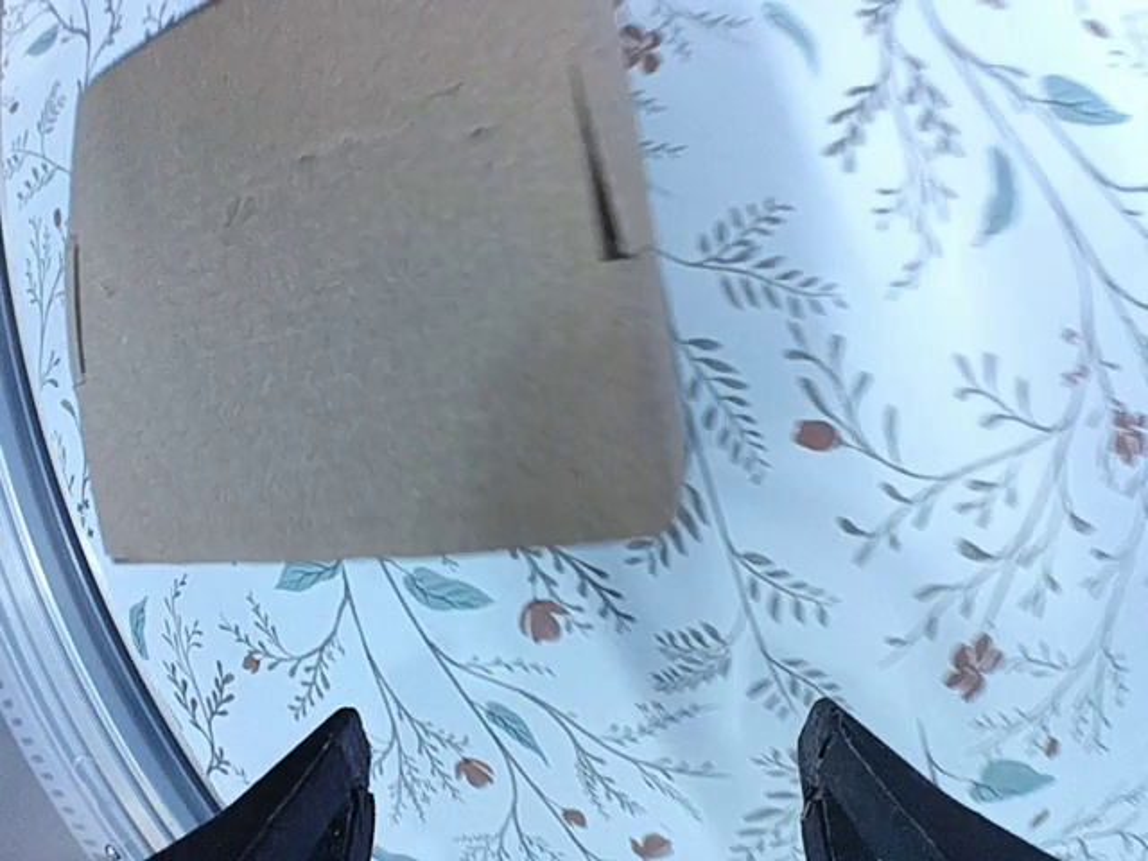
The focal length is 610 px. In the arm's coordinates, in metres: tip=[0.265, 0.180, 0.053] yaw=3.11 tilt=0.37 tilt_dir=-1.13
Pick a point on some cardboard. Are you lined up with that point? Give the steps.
Cardboard: pixel (365, 339)
Spot straight below the gripper: (619, 621)
Gap right in the image ~ -0.027 m
Gap up in the image ~ 0.066 m
Image right, in the arm's axes = (cos(yaw), sin(yaw)) = (cos(3.11), sin(3.11)) = (-1.000, 0.032)
Image up, in the arm's axes = (-sin(yaw), cos(yaw)) = (-0.032, -1.000)
Move = gap right * image right + gap up * image up = -0.027 * (-1.000, 0.032) + 0.066 * (-0.032, -1.000) = (0.025, -0.067) m
New position = tip + move = (0.265, 0.180) + (0.025, -0.067) = (0.290, 0.113) m
Length of the move = sqrt(0.025**2 + (-0.067)**2) = 0.072 m
Lined up (within 0.02 m)? 0.072 >= 0.02, so no
